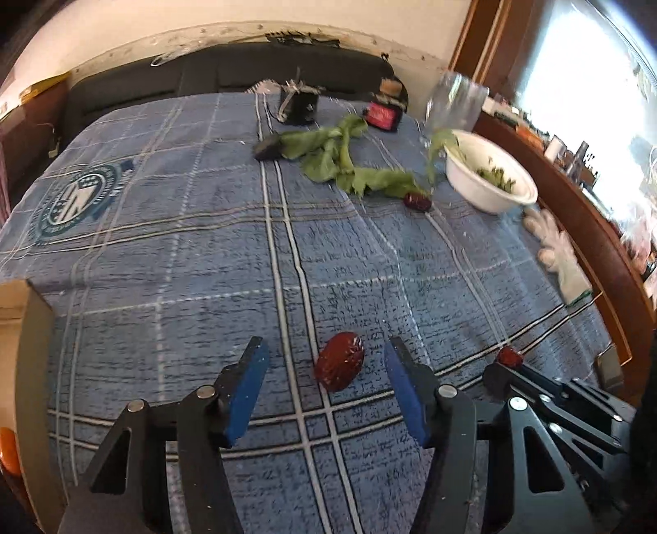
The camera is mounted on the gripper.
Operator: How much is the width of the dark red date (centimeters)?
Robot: about 2.2 centimeters
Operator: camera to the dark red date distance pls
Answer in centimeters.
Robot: about 11.7 centimeters
